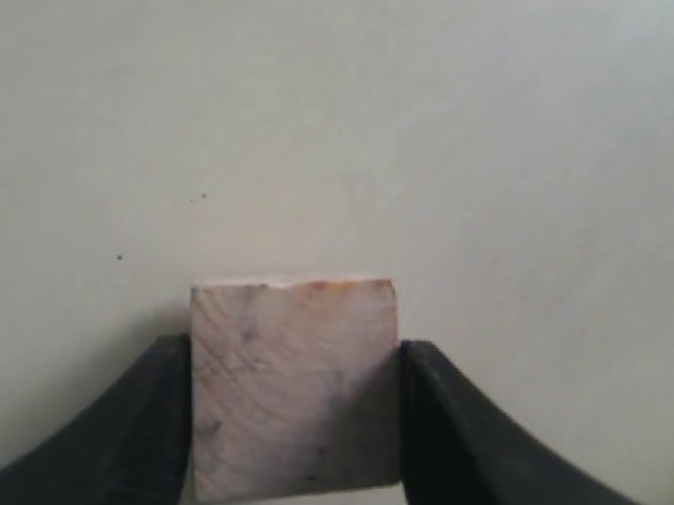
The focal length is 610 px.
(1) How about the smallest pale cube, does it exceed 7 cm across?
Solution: Nope.
